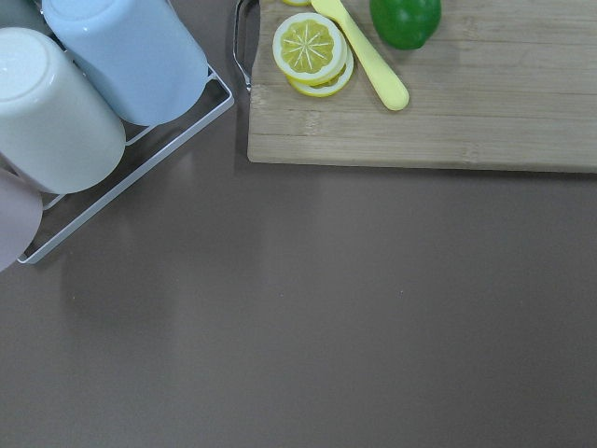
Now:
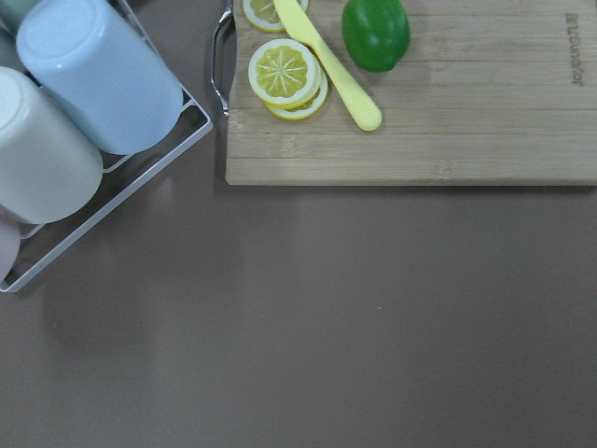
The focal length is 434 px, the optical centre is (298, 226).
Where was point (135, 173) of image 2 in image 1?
[155, 147]
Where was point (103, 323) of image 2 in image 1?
[120, 297]
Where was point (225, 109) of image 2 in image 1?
[247, 84]
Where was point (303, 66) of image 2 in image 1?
[329, 42]
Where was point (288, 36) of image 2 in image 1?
[314, 10]
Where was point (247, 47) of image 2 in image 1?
[271, 20]
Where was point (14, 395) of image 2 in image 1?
[31, 365]
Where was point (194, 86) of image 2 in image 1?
[216, 59]
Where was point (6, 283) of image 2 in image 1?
[25, 255]
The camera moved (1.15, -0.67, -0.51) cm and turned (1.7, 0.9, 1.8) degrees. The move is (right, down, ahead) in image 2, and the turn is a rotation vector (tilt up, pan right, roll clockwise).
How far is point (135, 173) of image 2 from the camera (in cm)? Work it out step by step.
In image 1: (155, 147)
Lens distortion: small
Corrected for the turn = (155, 147) rotated by (-1.7, -0.9, -1.8) degrees = (146, 164)
Shift in x = 146 - 135 = 11 px
Pixels from centre = 146 - 298 = -152 px
Depth = (focal length * move right - pixels from centre * move ahead) / shift = (434 * 1.15 - (-152) * (-0.51)) / 11 = (499.1 - 77.52) / 11 = 421.58 / 11 = 38.3 cm
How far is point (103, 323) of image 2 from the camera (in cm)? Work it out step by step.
In image 1: (120, 297)
Lens distortion: small
Corrected for the turn = (120, 297) rotated by (-1.7, -0.9, -1.8) degrees = (114, 317)
Shift in x = 114 - 103 = 11 px
Pixels from centre = 114 - 298 = -184 px
Depth = (focal length * move right - pixels from centre * move ahead) / shift = (434 * 1.15 - (-184) * (-0.51)) / 11 = (499.1 - 93.84) / 11 = 405.26 / 11 = 36.8 cm
